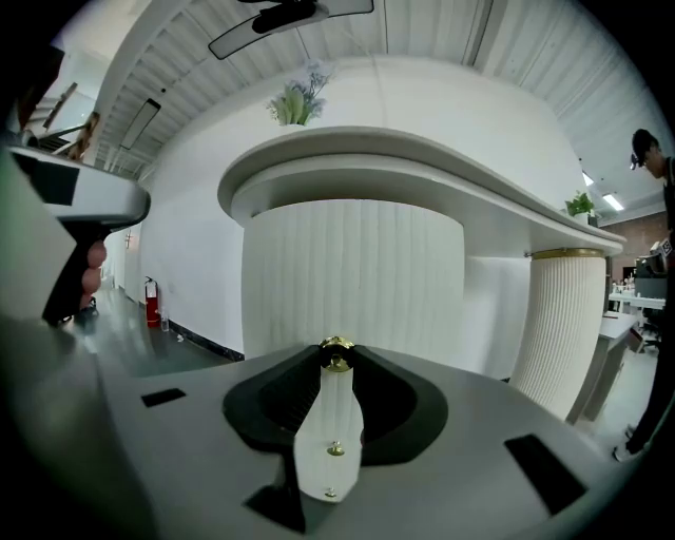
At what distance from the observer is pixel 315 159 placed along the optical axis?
0.12 metres

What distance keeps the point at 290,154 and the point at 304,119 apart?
24.1 centimetres

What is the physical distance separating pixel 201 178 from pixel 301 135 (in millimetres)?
1556

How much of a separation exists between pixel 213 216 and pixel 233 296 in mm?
587

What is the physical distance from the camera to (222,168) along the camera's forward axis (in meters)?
0.94

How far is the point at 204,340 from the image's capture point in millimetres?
906

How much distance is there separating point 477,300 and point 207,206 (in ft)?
5.72

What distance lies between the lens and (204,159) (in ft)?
3.31

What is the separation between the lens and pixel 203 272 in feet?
3.06

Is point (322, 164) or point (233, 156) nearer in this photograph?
point (322, 164)

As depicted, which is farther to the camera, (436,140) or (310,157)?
(436,140)

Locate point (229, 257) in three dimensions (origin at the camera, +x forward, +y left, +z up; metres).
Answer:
(0.876, 0.669, 0.053)

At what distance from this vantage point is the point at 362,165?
11.1 centimetres

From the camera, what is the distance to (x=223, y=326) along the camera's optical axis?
881 millimetres

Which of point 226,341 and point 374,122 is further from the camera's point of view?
point 226,341

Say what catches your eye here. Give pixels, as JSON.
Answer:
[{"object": "drawer", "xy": [353, 275]}, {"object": "small gold knob", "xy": [335, 347]}, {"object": "red fire extinguisher", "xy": [154, 305]}]

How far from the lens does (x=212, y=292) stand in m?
0.91

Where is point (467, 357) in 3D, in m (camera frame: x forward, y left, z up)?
(0.563, -0.614, -0.427)
